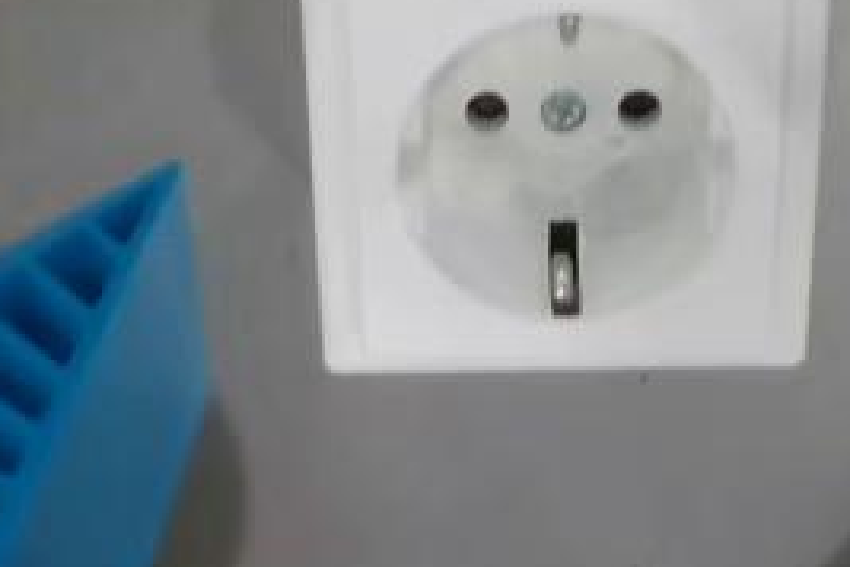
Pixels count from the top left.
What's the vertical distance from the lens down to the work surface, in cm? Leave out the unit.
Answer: 25.2
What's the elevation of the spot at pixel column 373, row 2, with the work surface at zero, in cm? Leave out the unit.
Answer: 4.7
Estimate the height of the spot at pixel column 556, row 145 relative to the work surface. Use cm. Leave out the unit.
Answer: 3.3
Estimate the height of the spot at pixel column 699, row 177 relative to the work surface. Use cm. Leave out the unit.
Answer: 4.3
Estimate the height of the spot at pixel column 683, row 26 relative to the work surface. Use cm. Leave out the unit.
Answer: 4.8
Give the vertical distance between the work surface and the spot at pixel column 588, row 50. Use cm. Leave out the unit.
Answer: 3.7
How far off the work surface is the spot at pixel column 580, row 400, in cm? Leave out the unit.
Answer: 0.0
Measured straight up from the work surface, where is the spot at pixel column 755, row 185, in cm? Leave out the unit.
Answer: 4.7
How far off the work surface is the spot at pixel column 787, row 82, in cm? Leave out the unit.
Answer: 4.7
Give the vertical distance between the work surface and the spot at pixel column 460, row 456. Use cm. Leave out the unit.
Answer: 0.0
